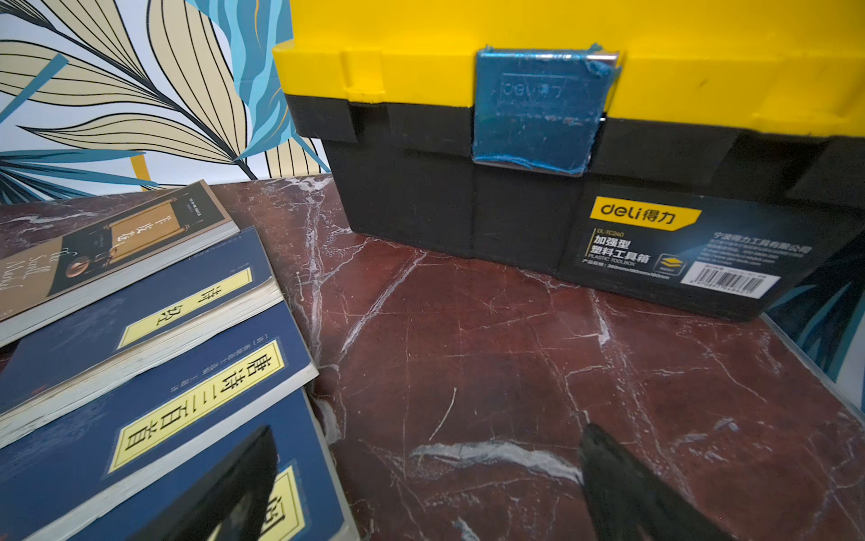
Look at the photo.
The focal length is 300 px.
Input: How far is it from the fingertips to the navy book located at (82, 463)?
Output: Estimated at 0.206 m.
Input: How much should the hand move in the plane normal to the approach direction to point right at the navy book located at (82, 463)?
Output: Move 0.187 m left and 0.076 m down.
